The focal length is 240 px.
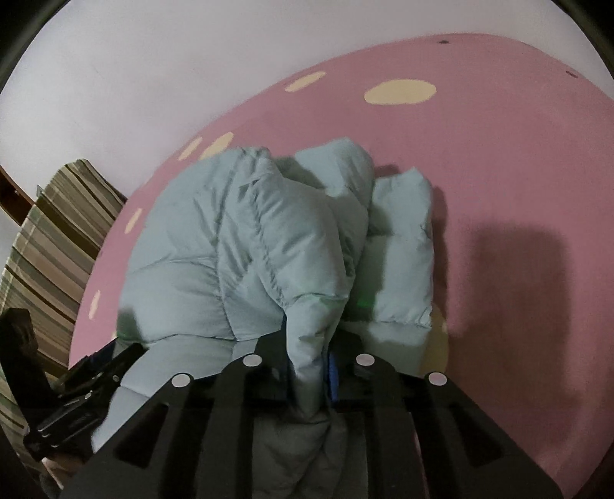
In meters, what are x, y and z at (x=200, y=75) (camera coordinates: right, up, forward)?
(-0.359, 0.600, 0.537)

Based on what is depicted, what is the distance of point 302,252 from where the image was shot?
0.10 m

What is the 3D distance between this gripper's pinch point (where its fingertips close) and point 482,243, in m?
0.13

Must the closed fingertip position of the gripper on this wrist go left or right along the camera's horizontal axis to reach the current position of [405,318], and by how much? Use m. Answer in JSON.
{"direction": "right", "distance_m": 0.048}

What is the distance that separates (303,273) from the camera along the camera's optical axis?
0.10 metres

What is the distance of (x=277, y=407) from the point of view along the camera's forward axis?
0.208ft

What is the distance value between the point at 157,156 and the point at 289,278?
104.5cm

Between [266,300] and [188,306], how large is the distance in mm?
51

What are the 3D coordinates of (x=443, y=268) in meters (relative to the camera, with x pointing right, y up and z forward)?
(0.089, -0.007, 0.137)

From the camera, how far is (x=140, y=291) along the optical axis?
0.459 feet

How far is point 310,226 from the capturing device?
0.10m

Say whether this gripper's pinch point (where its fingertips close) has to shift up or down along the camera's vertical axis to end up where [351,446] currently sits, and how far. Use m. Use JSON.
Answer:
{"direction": "down", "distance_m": 0.051}

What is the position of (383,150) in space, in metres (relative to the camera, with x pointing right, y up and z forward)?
(0.078, 0.112, 0.221)

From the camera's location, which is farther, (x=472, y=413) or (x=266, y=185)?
(x=266, y=185)

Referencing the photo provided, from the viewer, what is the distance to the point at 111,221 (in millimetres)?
888

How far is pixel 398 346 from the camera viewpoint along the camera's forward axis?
101mm

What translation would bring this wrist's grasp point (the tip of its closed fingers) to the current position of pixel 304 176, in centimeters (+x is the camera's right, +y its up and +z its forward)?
(-0.4, 9.1, 2.3)

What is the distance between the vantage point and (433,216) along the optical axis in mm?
158

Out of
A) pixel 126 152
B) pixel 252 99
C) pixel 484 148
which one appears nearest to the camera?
pixel 484 148

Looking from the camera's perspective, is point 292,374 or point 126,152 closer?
point 292,374

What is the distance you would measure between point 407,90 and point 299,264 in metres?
0.35

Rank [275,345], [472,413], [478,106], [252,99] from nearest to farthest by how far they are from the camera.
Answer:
[472,413] < [275,345] < [478,106] < [252,99]

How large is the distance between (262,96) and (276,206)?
2.117 ft

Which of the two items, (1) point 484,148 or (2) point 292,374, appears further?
(1) point 484,148

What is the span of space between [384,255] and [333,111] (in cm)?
29.9

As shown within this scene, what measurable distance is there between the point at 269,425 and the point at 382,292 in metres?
0.09

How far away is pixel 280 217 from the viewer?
10.6 cm
